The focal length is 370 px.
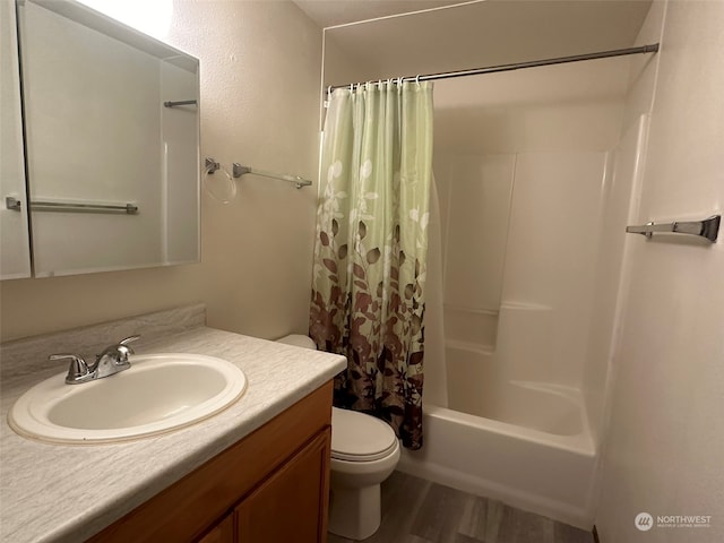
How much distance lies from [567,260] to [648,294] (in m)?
1.15

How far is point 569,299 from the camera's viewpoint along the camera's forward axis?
2352mm

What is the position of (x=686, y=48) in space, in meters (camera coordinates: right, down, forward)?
(0.99, -0.68, 1.14)

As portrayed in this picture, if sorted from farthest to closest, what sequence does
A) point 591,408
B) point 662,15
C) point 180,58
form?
point 591,408
point 662,15
point 180,58

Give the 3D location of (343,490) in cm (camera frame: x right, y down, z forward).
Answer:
(-8, 92, 158)

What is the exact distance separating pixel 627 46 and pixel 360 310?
6.61 feet

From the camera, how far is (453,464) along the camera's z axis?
6.11 ft

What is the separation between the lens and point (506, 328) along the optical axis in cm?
249

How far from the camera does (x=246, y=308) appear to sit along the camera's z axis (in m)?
1.65

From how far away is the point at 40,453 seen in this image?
0.65m

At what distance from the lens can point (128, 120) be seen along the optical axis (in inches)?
43.6

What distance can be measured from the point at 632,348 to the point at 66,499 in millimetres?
1633

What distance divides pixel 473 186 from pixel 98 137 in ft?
7.02

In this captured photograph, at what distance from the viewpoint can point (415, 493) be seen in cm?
183

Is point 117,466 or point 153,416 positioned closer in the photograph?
point 117,466

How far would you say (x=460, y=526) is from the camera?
165 cm

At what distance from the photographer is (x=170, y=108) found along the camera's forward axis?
122cm

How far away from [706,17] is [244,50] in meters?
1.50

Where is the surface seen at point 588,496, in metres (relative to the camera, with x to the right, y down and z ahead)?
(0.99, 0.98, 1.64)

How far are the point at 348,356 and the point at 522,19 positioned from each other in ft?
6.20

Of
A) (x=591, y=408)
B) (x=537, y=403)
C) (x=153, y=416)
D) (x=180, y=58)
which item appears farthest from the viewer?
(x=537, y=403)

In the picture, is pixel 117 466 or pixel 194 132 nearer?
pixel 117 466

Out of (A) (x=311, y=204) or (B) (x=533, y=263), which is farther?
(B) (x=533, y=263)
